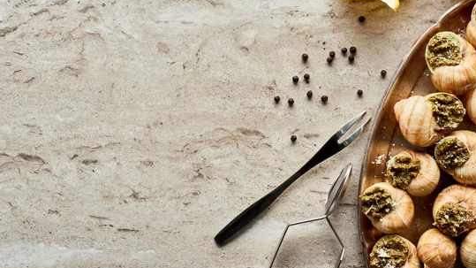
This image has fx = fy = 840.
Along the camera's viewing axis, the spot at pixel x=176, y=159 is 0.610 metres out.
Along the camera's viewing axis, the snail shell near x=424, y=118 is 0.562 metres out.
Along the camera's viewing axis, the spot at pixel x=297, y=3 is 0.608 metres out.
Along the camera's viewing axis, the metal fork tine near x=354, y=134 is 0.595 metres out.
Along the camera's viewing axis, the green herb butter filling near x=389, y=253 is 0.570 metres out.
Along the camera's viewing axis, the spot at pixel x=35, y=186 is 0.613 metres out.
